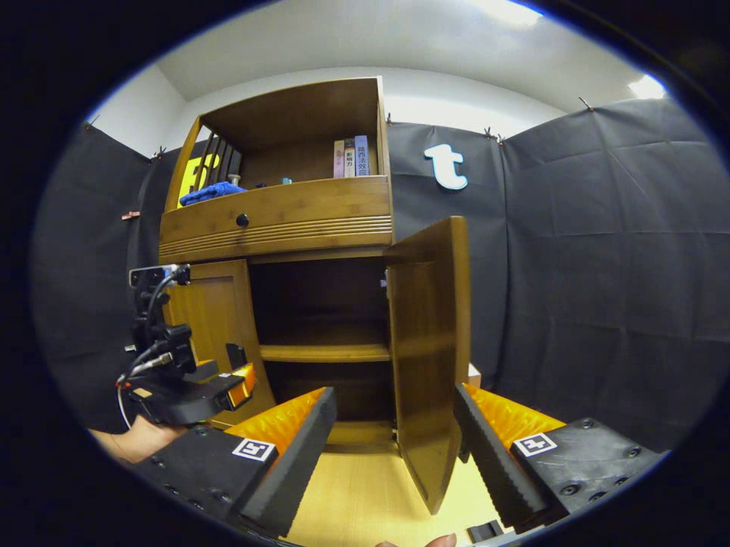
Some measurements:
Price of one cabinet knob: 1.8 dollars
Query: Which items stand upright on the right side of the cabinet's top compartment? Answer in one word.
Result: Books
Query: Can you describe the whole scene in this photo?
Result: A brown wooden cabinet with open lower doors stands in an area lined with dark curtains, seen through a wide fisheye lens. Its upper section holds a few books and a blue cloth, and a blue letter hangs on the curtain to the right. Black and orange gripper jaws reach in from the bottom, and another gripper device is held by a hand at the left.
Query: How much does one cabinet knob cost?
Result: 1.8 dollars
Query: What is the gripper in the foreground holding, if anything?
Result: The gripper's jaws are open and there is nothing held between them.
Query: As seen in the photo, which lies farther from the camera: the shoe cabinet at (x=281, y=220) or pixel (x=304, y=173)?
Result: pixel (x=304, y=173)
